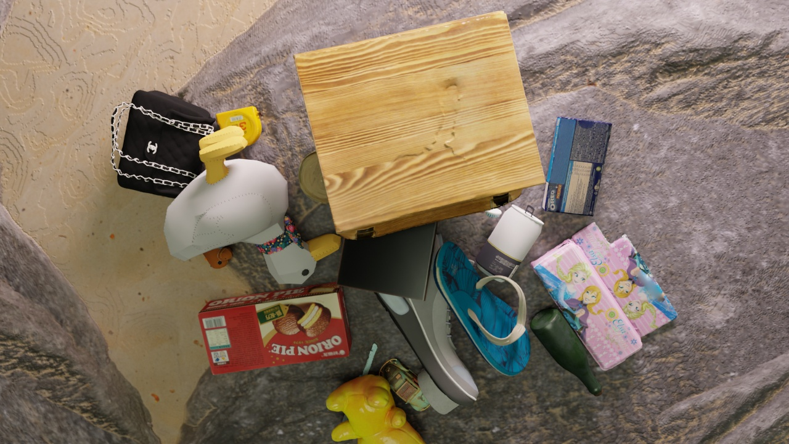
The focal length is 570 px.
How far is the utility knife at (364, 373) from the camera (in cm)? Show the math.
Edge pixels: (376, 343), (344, 421)
Actual size parallel to the image plane ~ 14.8 cm
Size in the image = sqrt((376 - 344)**2 + (421 - 343)**2) = 84 px
Distance from the camera = focal length * actual size / size in the image = 570 * 14.8 / 84 = 100.4 cm
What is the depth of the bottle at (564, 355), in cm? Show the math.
Edge pixels: (538, 311), (601, 393)
Actual size parallel to the image plane ~ 17.4 cm
Size in the image = sqrt((601 - 538)**2 + (393 - 311)**2) = 103 px
Distance from the camera = focal length * actual size / size in the image = 570 * 17.4 / 103 = 96.3 cm
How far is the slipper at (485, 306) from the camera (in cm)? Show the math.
Edge pixels: (447, 241), (525, 366)
Actual size parallel to the image plane ~ 22.6 cm
Size in the image = sqrt((525 - 447)**2 + (366 - 241)**2) = 147 px
Distance from the camera = focal length * actual size / size in the image = 570 * 22.6 / 147 = 87.6 cm
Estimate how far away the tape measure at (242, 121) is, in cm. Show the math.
Edge pixels: (218, 125), (261, 125)
Actual size parallel to the image plane ~ 6.8 cm
Size in the image = 261 - 218 = 43 px
Distance from the camera = focal length * actual size / size in the image = 570 * 6.8 / 43 = 90.1 cm
